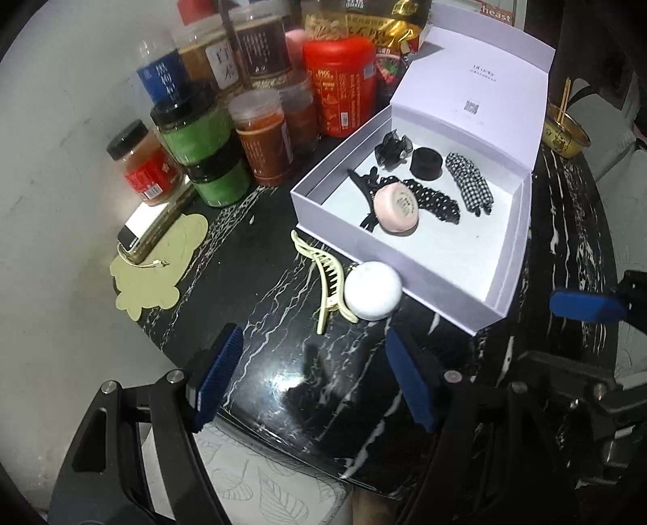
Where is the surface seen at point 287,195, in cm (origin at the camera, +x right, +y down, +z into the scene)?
(-3.9, -8.5, 30.4)

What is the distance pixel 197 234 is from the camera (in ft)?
0.95

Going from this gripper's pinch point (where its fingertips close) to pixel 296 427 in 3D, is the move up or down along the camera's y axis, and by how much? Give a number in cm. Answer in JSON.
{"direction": "down", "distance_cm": 11.1}

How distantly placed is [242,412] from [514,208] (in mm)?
395

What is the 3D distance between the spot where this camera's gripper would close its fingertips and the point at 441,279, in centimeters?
10.9

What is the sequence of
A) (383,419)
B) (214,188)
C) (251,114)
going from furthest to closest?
(214,188) → (251,114) → (383,419)

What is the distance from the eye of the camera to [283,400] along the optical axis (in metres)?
0.20

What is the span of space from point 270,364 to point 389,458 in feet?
0.47

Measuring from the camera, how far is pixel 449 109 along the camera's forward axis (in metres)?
0.24

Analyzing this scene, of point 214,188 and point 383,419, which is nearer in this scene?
point 383,419

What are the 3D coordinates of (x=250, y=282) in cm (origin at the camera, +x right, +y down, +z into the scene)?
(-7.1, 2.0, 25.2)

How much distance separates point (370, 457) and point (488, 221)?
0.29 metres

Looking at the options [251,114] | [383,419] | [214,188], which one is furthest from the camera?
[214,188]

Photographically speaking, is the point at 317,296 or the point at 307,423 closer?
the point at 307,423

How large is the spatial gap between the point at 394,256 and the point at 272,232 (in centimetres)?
14.2

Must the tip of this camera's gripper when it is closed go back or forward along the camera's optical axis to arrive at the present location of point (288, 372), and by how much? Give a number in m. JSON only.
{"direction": "forward", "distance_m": 0.077}

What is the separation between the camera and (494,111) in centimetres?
21.0

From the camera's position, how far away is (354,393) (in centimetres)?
19.3

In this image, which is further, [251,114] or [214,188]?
[214,188]

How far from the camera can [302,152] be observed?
1.077 feet

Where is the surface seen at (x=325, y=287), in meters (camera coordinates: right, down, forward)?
(0.006, 0.023, 0.225)

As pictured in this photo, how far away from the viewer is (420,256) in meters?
0.24

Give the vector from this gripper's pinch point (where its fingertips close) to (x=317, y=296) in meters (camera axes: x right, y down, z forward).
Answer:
(-0.001, -0.002, 0.108)

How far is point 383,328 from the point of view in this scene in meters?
0.22

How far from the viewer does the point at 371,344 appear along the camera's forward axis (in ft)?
0.70

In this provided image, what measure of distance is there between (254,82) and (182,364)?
0.33 meters

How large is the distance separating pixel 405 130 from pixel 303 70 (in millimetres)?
173
